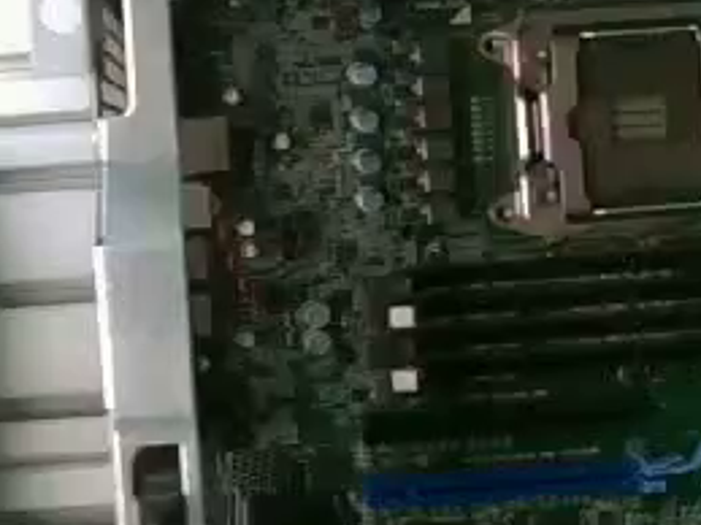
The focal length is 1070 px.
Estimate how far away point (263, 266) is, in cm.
35.4
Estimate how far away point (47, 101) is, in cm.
37.3
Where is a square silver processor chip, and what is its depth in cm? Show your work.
Location: (640, 98)
Opposite edges: (626, 5), (641, 218)
Span in pixels = √((641 − 626)² + (218 − 5)²) = 214 px
Physical span ≈ 7.1 cm
Depth = focal length × physical span ÷ span in pixels = 1070 × 7.1 ÷ 214 = 35.5 cm
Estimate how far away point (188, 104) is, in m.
0.35
